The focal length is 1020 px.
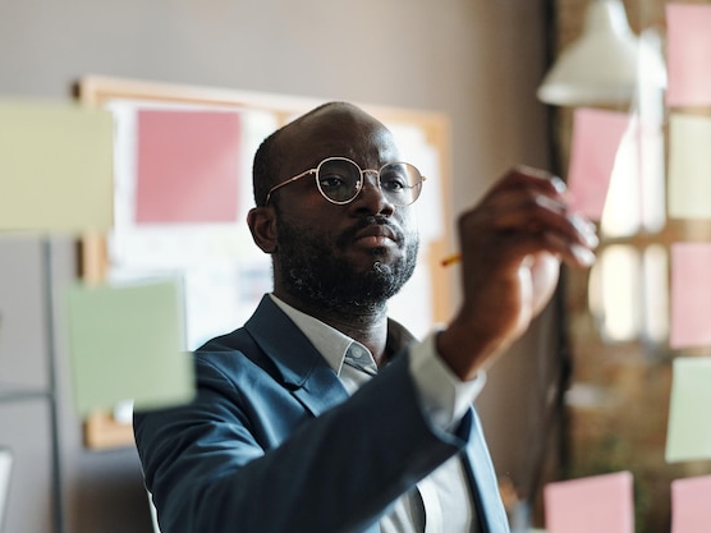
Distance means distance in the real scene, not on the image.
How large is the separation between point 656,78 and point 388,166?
1712 mm

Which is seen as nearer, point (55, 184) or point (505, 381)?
point (55, 184)

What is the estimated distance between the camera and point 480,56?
3.81 m

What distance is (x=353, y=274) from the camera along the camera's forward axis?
114 cm

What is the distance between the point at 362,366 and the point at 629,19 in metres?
2.96

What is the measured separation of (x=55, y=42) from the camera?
2.67 metres

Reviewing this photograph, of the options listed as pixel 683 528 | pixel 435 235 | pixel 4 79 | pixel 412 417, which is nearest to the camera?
pixel 412 417

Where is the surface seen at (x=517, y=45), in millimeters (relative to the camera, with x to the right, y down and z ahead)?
(627, -857, 3955)

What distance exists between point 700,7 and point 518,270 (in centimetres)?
92

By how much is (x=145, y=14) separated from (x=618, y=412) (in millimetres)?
2200

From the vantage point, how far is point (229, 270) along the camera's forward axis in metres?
2.95

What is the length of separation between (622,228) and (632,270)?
16 centimetres

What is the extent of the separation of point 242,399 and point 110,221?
0.31 meters

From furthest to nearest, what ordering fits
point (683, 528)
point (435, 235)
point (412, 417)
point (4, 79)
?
point (435, 235) → point (4, 79) → point (683, 528) → point (412, 417)

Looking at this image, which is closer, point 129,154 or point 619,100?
point 129,154

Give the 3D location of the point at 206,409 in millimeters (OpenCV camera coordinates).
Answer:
(-139, 133, 950)

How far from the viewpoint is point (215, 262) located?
115 inches

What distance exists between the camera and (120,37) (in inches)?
110

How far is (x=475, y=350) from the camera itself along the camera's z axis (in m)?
0.67

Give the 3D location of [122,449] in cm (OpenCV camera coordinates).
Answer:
(-63, 50, 277)

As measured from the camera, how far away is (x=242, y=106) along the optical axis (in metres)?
3.02

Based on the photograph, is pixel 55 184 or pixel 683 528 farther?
pixel 683 528

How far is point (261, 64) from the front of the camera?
10.2 feet
